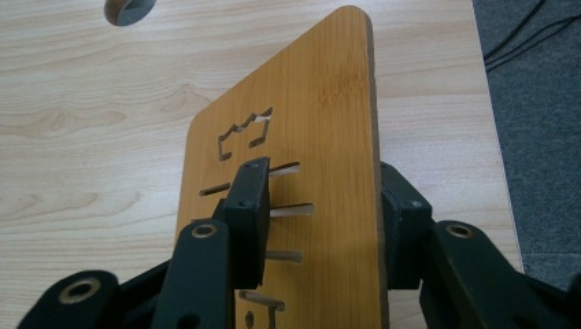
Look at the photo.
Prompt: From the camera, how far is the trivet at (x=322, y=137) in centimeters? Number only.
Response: 9.0

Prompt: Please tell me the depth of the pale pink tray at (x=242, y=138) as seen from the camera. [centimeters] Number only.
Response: Not in the image.

